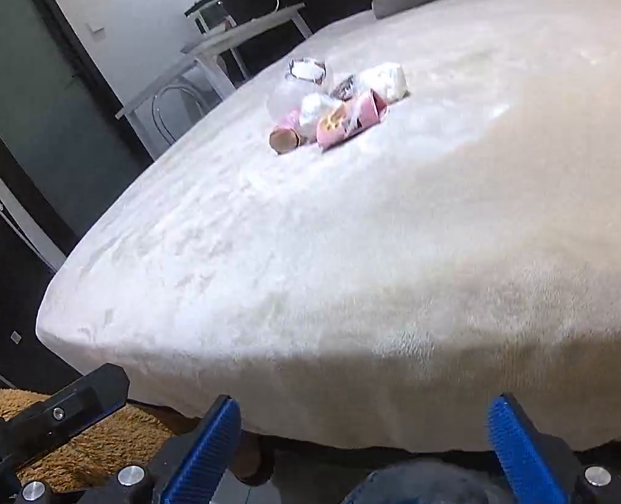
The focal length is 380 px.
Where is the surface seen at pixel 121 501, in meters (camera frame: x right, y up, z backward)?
(-0.044, -0.051, -0.061)

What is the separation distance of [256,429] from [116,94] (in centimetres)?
183.2

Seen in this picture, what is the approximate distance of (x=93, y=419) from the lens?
13.6cm

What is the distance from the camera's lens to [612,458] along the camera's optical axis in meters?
0.338

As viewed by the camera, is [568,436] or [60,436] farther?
[568,436]

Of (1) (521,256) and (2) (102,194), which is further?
(2) (102,194)

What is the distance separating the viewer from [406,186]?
22.8 cm

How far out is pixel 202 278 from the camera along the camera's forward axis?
0.986ft

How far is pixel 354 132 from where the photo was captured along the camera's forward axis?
30.5cm

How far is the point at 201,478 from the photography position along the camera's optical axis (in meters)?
0.080

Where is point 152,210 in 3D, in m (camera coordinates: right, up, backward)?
(-0.206, 0.058, -0.458)

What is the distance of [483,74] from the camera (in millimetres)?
301

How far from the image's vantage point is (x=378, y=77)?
1.158ft

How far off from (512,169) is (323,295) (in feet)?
0.444

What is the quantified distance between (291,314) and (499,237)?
13.0 cm

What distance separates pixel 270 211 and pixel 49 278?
1208 millimetres

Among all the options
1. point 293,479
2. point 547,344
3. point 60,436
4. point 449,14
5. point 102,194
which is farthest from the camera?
point 102,194

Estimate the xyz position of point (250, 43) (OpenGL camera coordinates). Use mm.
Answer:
(-399, 1276, -2016)

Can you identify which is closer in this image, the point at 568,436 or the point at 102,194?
the point at 568,436

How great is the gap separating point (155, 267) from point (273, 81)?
695 mm

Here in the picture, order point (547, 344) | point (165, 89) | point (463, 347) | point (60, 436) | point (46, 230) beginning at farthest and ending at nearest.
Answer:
1. point (165, 89)
2. point (46, 230)
3. point (463, 347)
4. point (547, 344)
5. point (60, 436)

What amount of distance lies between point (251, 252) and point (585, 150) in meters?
0.238

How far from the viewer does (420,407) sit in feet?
0.682
